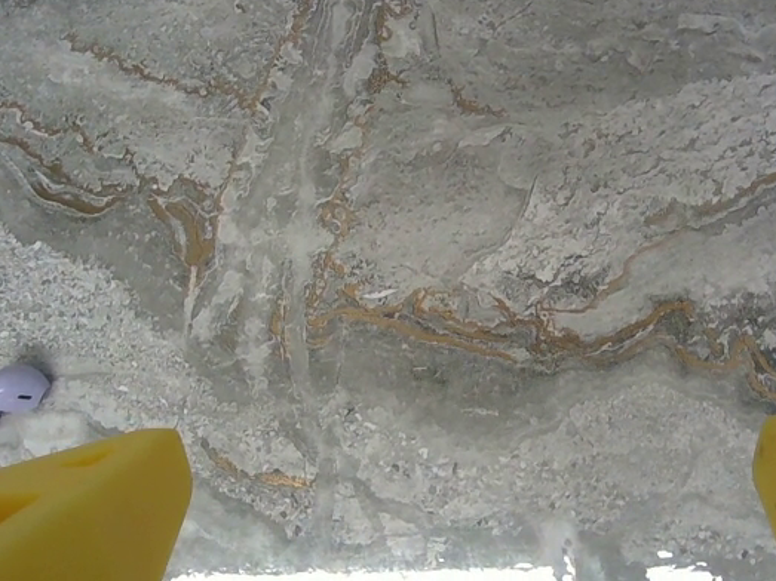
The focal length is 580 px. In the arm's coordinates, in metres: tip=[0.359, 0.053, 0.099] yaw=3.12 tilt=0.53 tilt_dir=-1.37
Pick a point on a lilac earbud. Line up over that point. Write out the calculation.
Lilac earbud: pixel (20, 386)
Where the gripper would land: (506, 363)
Error right in the image ≈ -0.160 m
Error up in the image ≈ -0.008 m
Image right, in the arm's axes = (cos(yaw), sin(yaw)) = (cos(3.12), sin(3.12)) = (-1.000, 0.022)
Image up, in the arm's axes = (-sin(yaw), cos(yaw)) = (-0.022, -1.000)
Move = error right × image right + error up × image up = -0.160 × (-1.000, 0.022) + (-0.008) × (-0.022, -1.000) = (0.160, 0.004) m
New position = tip + move = (0.359, 0.053) + (0.160, 0.004) = (0.519, 0.057) m
Distance to move = √(0.160² + 0.004²) = 0.160 m
Lined up already (within 0.02 m)? 0.160 ≥ 0.02, so no
